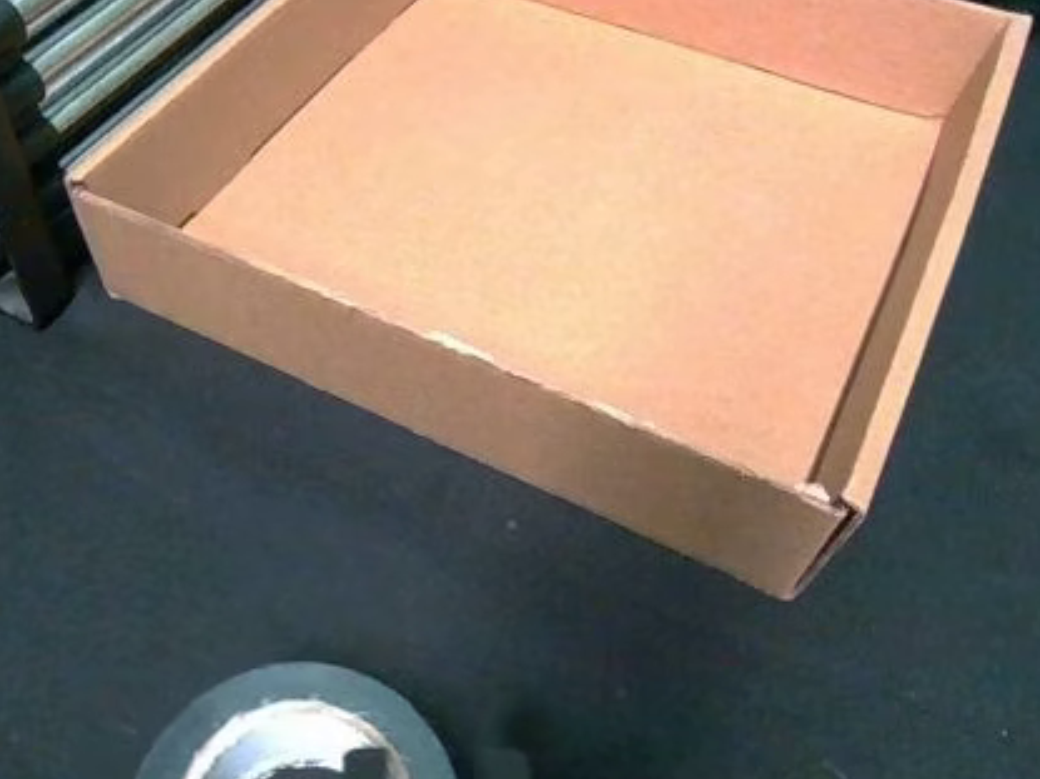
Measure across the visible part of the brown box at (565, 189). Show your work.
Real span: about 20.2 cm
Opposite edges: (197, 61), (933, 318)
Span in pixels = sqrt((933 - 197)^2 + (318 - 61)^2) = 780 px
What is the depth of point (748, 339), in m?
0.268
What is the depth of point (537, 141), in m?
0.316
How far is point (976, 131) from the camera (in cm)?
25.6
